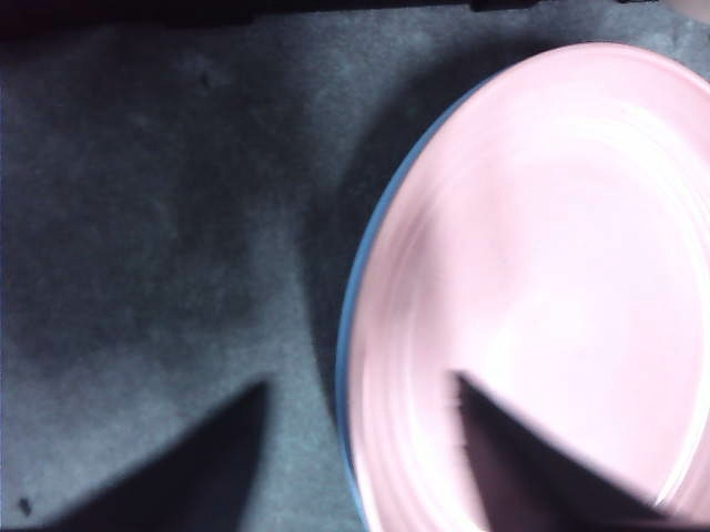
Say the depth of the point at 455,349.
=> 169 millimetres
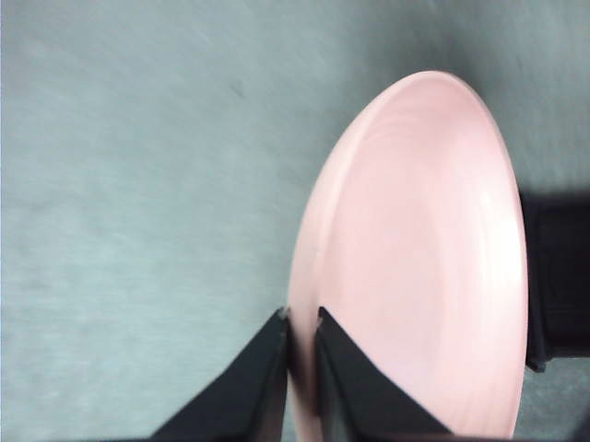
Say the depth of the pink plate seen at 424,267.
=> 222 millimetres
